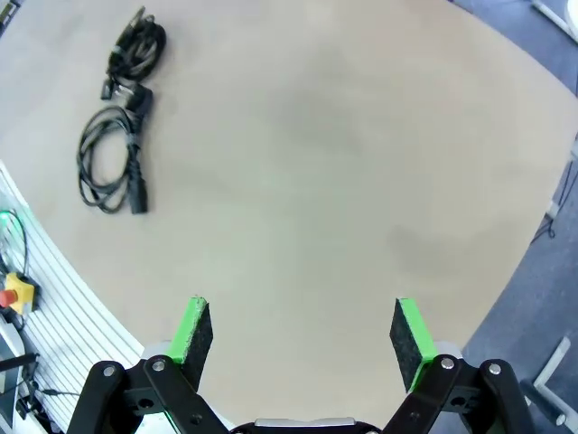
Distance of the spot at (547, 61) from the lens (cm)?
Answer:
104.8 cm
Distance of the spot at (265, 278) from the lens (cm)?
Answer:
35.3 cm
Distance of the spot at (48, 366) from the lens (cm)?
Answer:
60.7 cm
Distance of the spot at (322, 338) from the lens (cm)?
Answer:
33.9 cm
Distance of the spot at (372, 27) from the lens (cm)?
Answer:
33.8 cm
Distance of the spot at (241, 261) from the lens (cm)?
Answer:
35.9 cm
